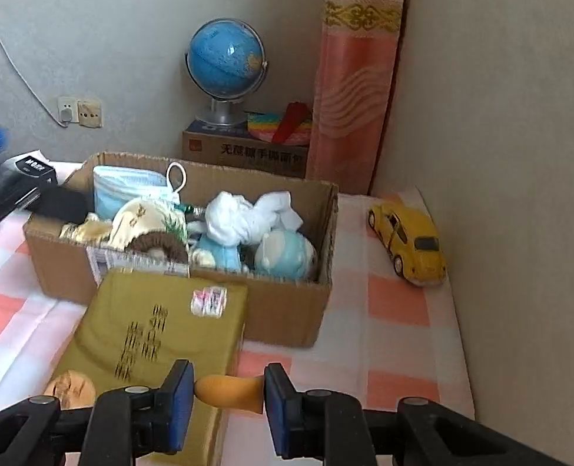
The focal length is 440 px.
i need the depth for the surface at 484,170
Answer in m. -> approximately 0.362 m
How far off is the surface at 361,204 from the surface at 484,170? Answer in m. -> approximately 0.170 m
Which one's nearer, the surface at 435,459 or the surface at 361,204? -> the surface at 435,459
Please report the distance between the lens and the surface at 425,449. Answer in m. -> approximately 0.069 m
